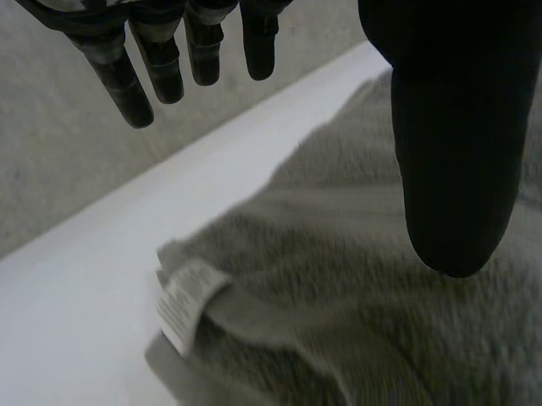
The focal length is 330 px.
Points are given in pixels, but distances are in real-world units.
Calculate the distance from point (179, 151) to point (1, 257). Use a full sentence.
From point (179, 151) to point (1, 257) it is 339 mm.

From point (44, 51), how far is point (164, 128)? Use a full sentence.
The distance of point (44, 51) from point (164, 128) is about 214 mm.

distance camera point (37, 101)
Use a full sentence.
From the viewpoint of this photo, point (37, 101) is 521 mm away.

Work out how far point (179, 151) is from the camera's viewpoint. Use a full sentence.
From the lens, point (179, 151) is about 650 mm away.

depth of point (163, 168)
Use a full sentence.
From where the picture was taken, point (163, 168) is about 601 mm away.

